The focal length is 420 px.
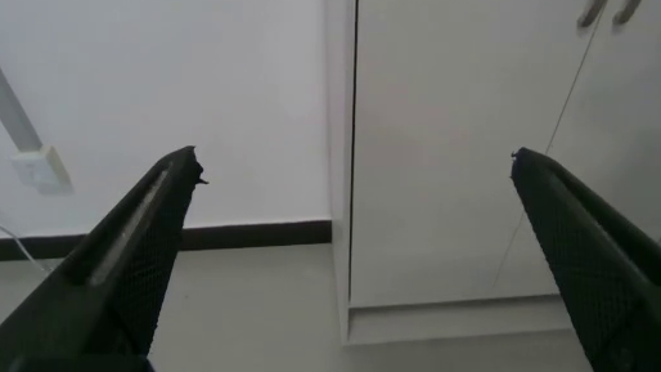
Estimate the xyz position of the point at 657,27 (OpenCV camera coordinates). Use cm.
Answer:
(35.7, -17.3, 45.8)

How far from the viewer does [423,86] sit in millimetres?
472

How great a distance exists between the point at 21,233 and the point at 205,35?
0.660m

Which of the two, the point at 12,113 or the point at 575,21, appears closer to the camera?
the point at 575,21

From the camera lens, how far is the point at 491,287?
2.494 ft

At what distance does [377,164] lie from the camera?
0.536 metres

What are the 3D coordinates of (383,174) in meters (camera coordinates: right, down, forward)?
(0.068, -0.015, 0.549)

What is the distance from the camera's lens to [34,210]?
0.909 metres

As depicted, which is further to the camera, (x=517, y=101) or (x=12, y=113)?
(x=12, y=113)

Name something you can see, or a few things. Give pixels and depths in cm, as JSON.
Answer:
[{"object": "floor", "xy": [235, 313], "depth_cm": 90.7}]

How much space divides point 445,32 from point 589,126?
0.813ft

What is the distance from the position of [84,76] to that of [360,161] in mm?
542

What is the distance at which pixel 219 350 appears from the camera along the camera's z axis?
84.9 centimetres

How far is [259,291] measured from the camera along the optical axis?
37.24 inches

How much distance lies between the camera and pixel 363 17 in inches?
16.18

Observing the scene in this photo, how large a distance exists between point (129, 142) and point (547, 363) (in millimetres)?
941

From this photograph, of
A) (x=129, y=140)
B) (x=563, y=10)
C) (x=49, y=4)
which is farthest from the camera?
(x=129, y=140)

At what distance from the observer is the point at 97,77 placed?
28.99 inches
